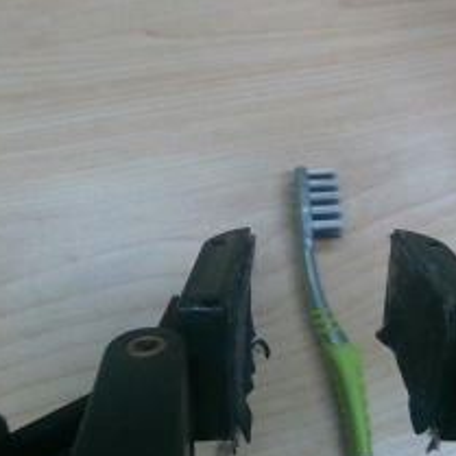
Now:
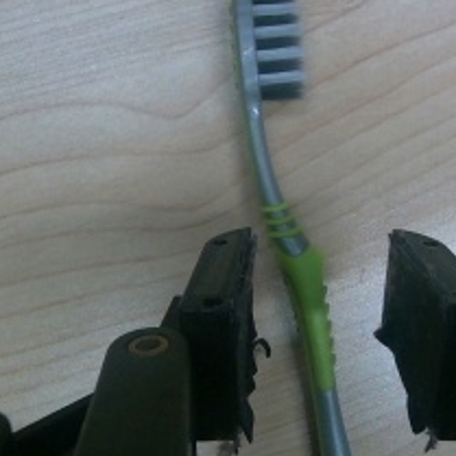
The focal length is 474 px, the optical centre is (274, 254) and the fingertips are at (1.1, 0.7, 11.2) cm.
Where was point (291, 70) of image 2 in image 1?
[334, 220]
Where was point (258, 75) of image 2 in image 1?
[312, 221]
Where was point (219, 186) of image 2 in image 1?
[278, 299]
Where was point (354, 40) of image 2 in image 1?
[374, 205]
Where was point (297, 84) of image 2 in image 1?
[338, 228]
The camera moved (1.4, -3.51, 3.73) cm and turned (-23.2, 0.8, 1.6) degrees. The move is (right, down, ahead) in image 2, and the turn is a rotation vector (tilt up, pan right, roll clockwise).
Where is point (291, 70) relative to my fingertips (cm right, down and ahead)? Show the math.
In image 1: (334, 220)
Lens distortion: small
Without the rotation = (334, 220) rotated by (23.2, -0.8, -1.6) degrees = (330, 8)
Shift in y = 8 - 70 = -62 px
Pixels from centre = 8 - 254 = -246 px
Depth = (focal length · move down - pixels from centre · move ahead) / shift = (474 · (-3.51) - (-246) · 3.73) / (-62) = (-1663.74 - (-917.58)) / (-62) = -746.16 / (-62) = 12.0 cm
Right of the camera = (x - centre x) · depth / focal length = (291 - 274) · 12.0 / 474 = 0.4 cm
Down from the camera = (y - centre y) · depth / focal length = (70 - 254) · 12.0 / 474 = -4.7 cm
From the fingertips = (right, down, depth) - fingertips = (0.4, -4.7, 12.0) - (1.1, 0.7, 11.2) = (-0.7, -5.4, 0.8) cm
Between the fingers? no
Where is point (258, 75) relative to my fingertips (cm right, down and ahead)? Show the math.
In image 1: (312, 221)
Lens distortion: small
Without the rotation = (312, 221) rotated by (23.2, -0.8, -1.6) degrees = (305, 10)
Shift in y = 10 - 75 = -65 px
Pixels from centre = 10 - 254 = -244 px
Depth = (focal length · move down - pixels from centre · move ahead) / shift = (474 · (-3.51) - (-244) · 3.73) / (-65) = (-1663.74 - (-910.12)) / (-65) = -753.62 / (-65) = 11.6 cm
Right of the camera = (x - centre x) · depth / focal length = (258 - 274) · 11.6 / 474 = -0.4 cm
Down from the camera = (y - centre y) · depth / focal length = (75 - 254) · 11.6 / 474 = -4.4 cm
From the fingertips = (right, down, depth) - fingertips = (-0.4, -4.4, 11.6) - (1.1, 0.7, 11.2) = (-1.5, -5.1, 0.4) cm
Between the fingers? no
